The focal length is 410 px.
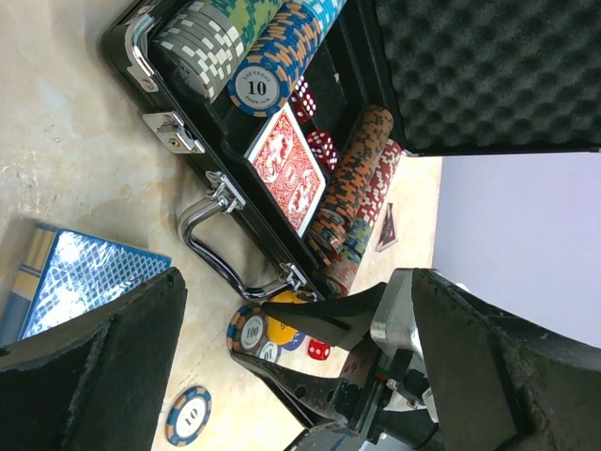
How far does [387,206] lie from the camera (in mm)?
559

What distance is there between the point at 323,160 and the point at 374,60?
103 millimetres

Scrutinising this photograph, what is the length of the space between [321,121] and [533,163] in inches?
23.17

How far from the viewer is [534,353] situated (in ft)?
0.243

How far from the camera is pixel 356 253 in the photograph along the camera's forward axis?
14.78 inches

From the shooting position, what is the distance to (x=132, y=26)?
17.1cm

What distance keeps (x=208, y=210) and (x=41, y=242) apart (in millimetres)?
88

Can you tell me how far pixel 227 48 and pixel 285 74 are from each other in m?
0.055

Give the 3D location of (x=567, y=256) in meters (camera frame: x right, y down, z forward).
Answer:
(0.505, 0.059, 0.763)

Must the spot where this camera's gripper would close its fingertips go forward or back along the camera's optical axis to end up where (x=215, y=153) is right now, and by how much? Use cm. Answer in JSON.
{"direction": "forward", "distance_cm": 7.0}

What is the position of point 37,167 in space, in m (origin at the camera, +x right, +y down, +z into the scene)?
(-0.116, -0.025, 0.176)

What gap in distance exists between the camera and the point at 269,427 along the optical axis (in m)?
0.373

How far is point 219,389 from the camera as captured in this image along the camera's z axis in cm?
30.4

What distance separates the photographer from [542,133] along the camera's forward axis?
399 mm

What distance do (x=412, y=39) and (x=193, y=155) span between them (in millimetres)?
245

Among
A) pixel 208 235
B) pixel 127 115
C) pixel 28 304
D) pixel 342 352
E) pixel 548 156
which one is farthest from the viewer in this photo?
pixel 548 156

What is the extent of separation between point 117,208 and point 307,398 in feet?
0.507

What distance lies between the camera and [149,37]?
0.178 metres

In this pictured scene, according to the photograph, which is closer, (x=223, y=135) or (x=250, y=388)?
(x=223, y=135)

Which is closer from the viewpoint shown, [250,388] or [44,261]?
[44,261]

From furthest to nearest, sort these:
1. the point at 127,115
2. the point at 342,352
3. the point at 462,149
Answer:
1. the point at 342,352
2. the point at 462,149
3. the point at 127,115

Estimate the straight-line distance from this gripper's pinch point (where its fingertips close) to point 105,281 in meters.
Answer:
0.098

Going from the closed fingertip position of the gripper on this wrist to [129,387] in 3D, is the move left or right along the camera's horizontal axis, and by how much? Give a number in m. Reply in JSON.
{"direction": "left", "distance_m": 0.041}

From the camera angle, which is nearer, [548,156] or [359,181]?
[359,181]

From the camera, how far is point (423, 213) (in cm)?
72.9

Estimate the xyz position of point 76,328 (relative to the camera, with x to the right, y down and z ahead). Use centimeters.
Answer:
(-5.0, 2.3, 9.0)

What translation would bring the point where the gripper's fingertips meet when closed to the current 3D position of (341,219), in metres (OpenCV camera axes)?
(0.036, -0.025, 0.201)
